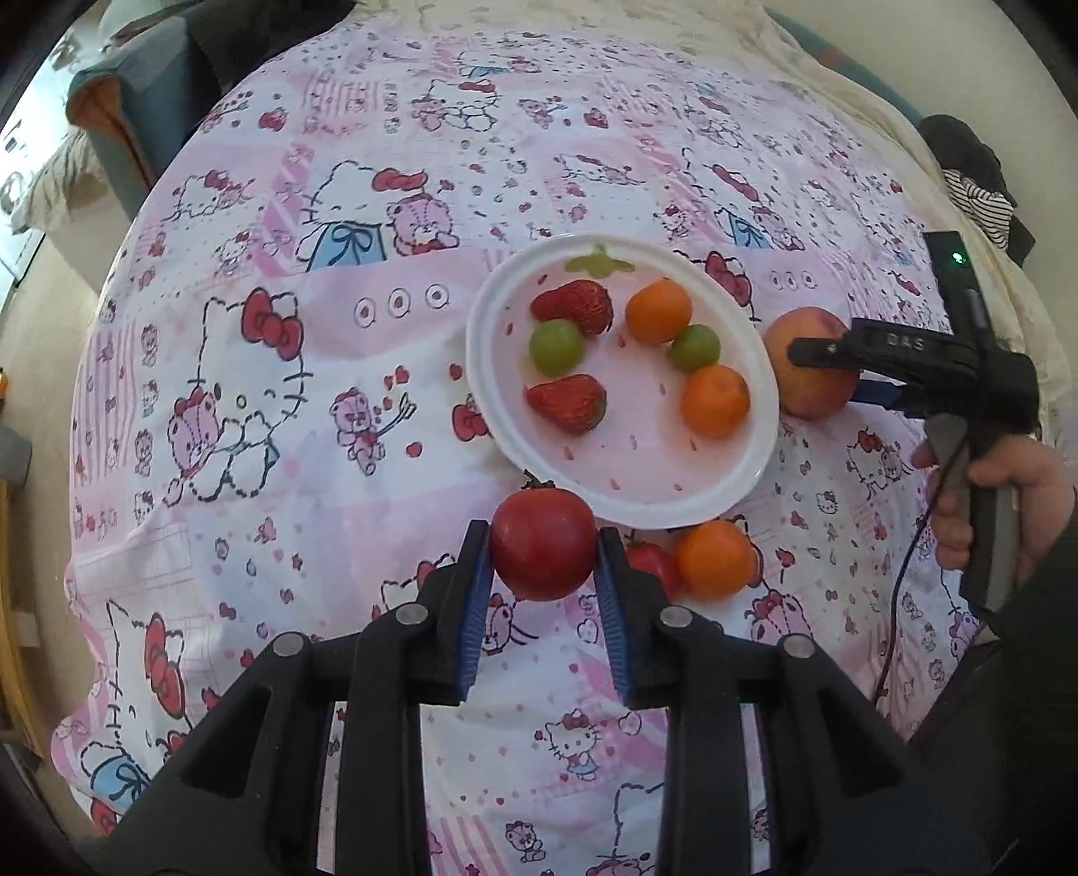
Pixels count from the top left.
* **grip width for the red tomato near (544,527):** 3 cm
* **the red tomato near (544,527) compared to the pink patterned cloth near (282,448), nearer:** the red tomato
